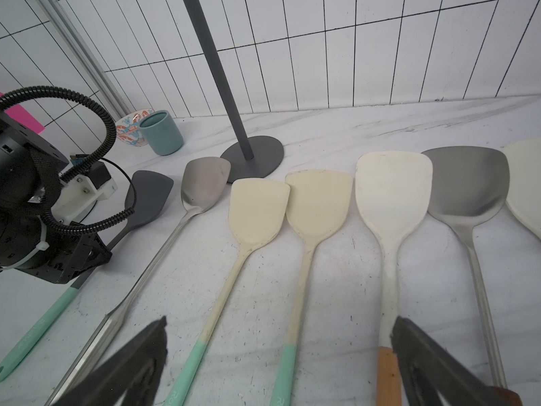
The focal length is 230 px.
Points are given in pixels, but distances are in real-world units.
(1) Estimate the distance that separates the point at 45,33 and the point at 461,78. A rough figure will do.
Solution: Straight line: 38 in.
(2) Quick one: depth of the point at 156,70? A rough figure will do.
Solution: Somewhere near 25 in.
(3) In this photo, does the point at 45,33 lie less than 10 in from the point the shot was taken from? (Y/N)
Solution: N
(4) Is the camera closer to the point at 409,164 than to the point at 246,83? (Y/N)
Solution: Y
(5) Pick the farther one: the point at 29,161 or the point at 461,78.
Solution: It would be the point at 461,78.
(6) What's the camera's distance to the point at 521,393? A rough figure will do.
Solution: Roughly 7 in from the viewpoint.
